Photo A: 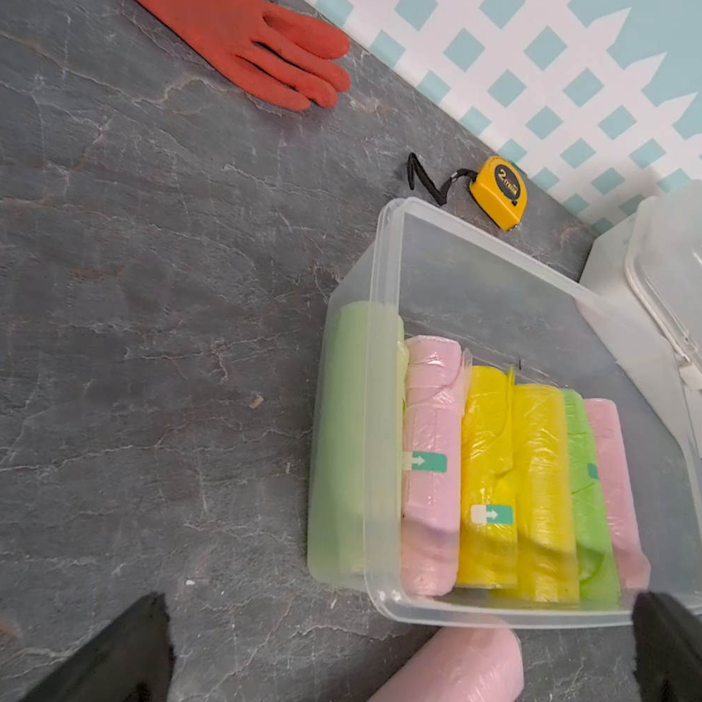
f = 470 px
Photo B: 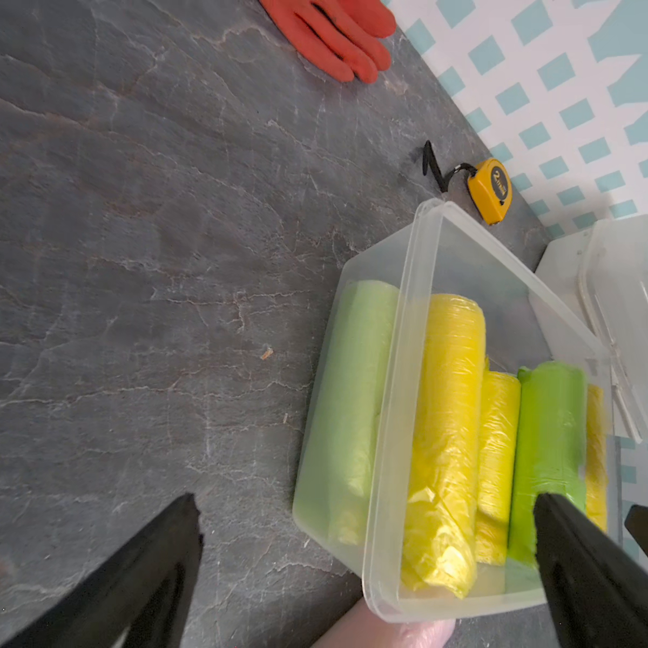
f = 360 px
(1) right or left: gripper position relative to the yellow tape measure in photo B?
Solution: left
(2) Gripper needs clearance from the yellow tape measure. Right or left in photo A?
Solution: left
